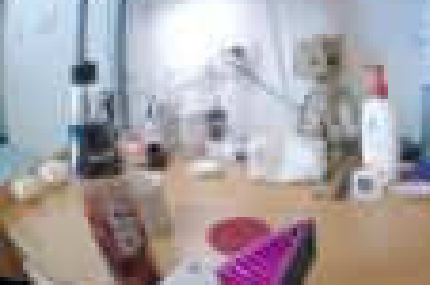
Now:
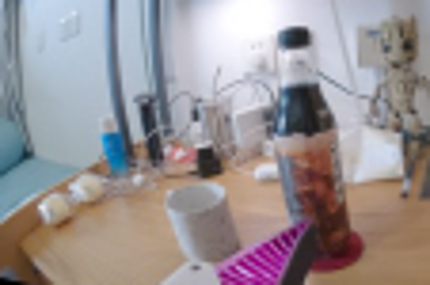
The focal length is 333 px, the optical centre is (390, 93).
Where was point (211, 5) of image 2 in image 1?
[168, 12]
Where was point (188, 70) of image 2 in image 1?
[146, 71]
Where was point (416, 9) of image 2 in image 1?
[347, 25]
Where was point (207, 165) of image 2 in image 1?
[155, 158]
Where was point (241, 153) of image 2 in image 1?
[187, 150]
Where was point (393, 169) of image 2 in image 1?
[310, 172]
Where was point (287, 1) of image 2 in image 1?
[233, 13]
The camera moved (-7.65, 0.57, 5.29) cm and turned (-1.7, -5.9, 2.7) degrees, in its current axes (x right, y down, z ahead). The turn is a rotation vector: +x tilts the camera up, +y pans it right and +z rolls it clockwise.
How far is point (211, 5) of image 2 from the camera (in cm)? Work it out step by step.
Match in image 1: (168, 12)
Lens distortion: too large to triangulate
Depth ≈ 70.9 cm
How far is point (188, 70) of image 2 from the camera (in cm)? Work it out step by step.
Match in image 1: (146, 71)
Lens distortion: too large to triangulate
Depth ≈ 73.7 cm
